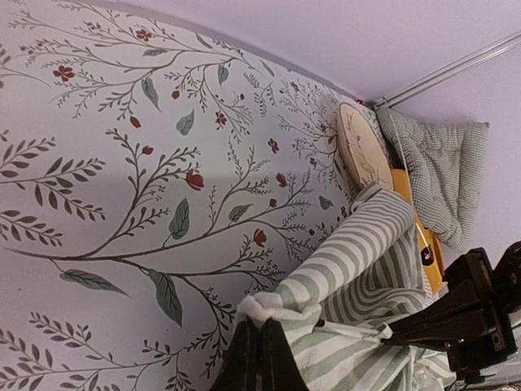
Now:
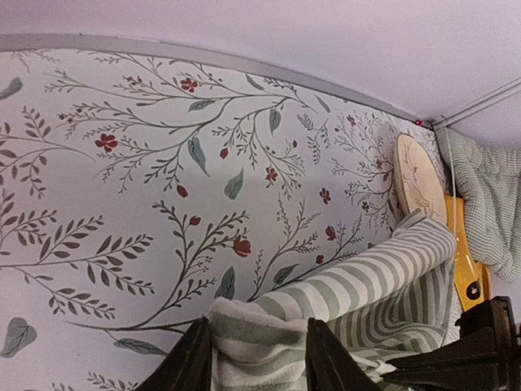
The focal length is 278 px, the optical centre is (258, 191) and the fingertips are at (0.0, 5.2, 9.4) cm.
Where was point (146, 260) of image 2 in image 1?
[98, 184]
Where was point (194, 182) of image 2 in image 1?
[146, 116]
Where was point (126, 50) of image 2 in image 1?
[87, 2]
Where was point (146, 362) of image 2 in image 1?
[96, 299]
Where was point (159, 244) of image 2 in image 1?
[112, 169]
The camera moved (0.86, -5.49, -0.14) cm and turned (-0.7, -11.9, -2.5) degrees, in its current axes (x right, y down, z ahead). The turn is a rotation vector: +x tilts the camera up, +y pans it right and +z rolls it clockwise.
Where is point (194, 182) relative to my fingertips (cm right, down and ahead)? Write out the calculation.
Same point in image 1: (146, 116)
Lens distortion: too large to triangulate
Estimated depth ≈ 20.6 cm
Right of the camera = (x - centre x) × depth / focal length = (194 - 258) × 20.6 / 278 = -4.7 cm
Down from the camera = (y - centre y) × depth / focal length = (182 - 191) × 20.6 / 278 = -0.7 cm
Offset = (right, down, depth) - fingertips = (-4.7, -0.7, 20.6) - (0.0, 5.2, 9.4) = (-4.7, -5.9, 11.2) cm
Would the fingertips close on that exact spot? no
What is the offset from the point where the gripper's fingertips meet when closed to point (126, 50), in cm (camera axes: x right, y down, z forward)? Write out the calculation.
Same point in image 1: (87, 2)
Lens distortion: too large to triangulate
Estimated depth ≈ 20.5 cm
Right of the camera ≈ -11.6 cm
Down from the camera ≈ -12.4 cm
Offset = (right, down, depth) - fingertips = (-11.6, -12.4, 20.5) - (0.0, 5.2, 9.4) = (-11.6, -17.6, 11.1) cm
Would the fingertips close on that exact spot? no
